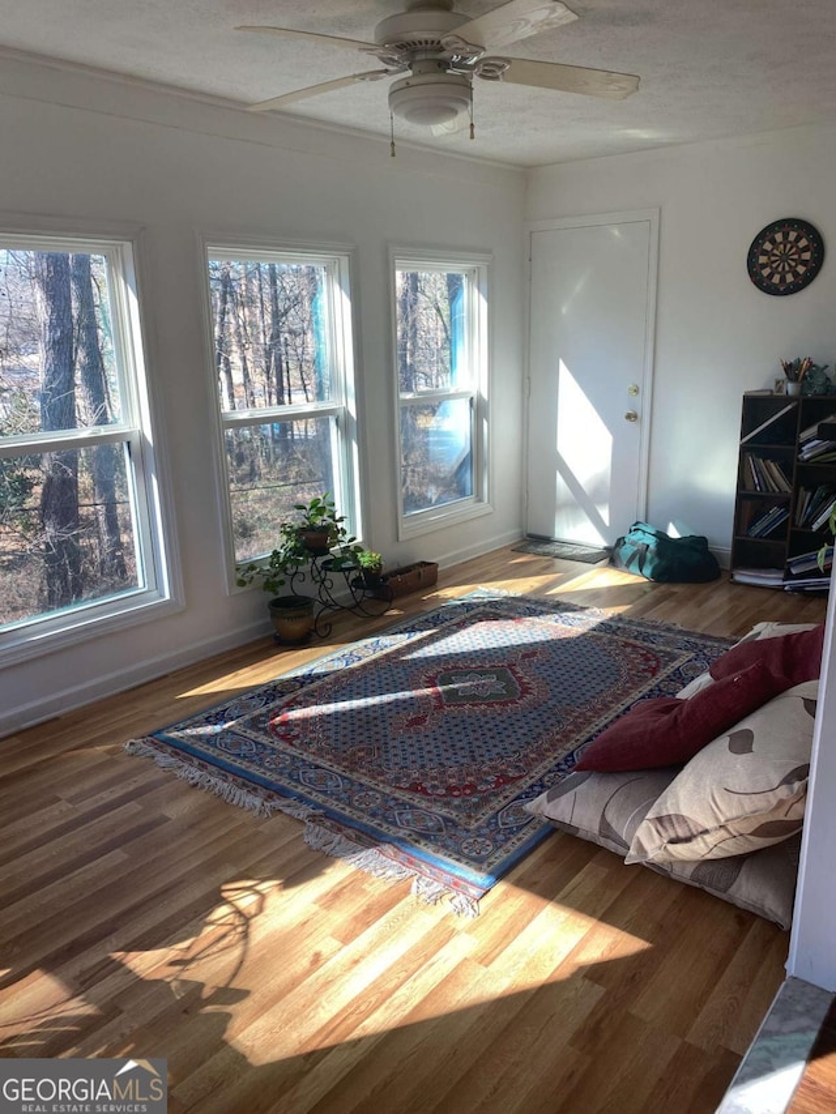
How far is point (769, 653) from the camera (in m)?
2.443
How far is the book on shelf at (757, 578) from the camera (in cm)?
507.0
